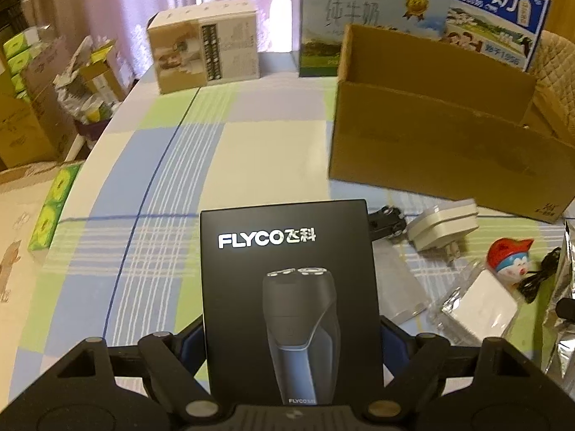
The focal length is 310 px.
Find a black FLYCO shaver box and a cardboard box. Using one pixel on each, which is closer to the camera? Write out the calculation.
Black FLYCO shaver box: pixel (292, 309), depth ≈ 12.1 cm
Cardboard box: pixel (206, 44), depth ≈ 41.7 cm
Depths: 12.1 < 41.7
Closer: black FLYCO shaver box
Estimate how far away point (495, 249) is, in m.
0.242
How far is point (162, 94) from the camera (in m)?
0.474
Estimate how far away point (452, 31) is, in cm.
45.8
